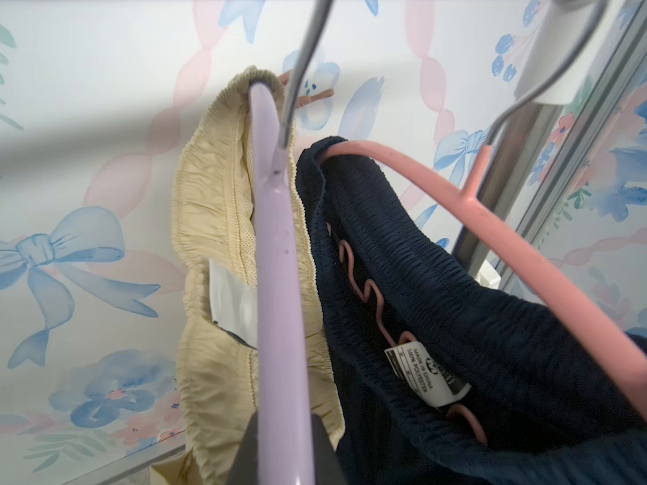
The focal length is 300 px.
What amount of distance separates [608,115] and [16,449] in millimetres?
984

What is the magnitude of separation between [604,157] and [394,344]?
612mm

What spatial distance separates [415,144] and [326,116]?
148mm

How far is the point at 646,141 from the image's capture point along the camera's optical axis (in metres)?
0.522

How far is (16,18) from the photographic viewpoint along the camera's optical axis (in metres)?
0.182

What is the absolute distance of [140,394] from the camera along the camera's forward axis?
406 millimetres

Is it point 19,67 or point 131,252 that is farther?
point 131,252

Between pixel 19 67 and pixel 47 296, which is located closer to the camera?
pixel 19 67

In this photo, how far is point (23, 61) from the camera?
0.631ft

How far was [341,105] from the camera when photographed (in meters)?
0.338

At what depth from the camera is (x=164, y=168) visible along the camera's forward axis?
10.81 inches

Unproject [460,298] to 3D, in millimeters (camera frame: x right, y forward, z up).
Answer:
(68, 157, -27)

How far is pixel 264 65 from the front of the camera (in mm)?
278

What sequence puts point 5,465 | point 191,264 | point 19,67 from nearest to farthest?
point 191,264, point 19,67, point 5,465

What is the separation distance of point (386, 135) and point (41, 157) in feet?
1.152

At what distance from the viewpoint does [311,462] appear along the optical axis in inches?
2.58

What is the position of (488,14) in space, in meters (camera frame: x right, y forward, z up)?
(0.182, 0.370, 0.240)
